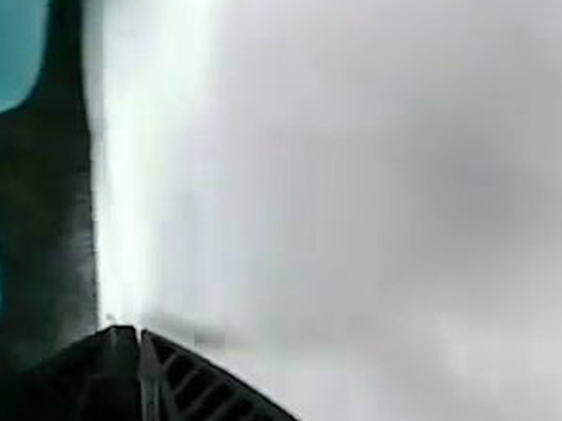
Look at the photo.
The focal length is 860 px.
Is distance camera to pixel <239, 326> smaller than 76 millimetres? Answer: no
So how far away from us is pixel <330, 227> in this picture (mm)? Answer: 147 millimetres.
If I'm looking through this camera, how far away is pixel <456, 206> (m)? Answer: It's about 0.150 metres away.
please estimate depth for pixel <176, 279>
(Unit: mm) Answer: It's about 145 millimetres away.
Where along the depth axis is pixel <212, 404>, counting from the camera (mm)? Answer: Depth: 114 millimetres.
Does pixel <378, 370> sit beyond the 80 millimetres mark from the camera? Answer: yes
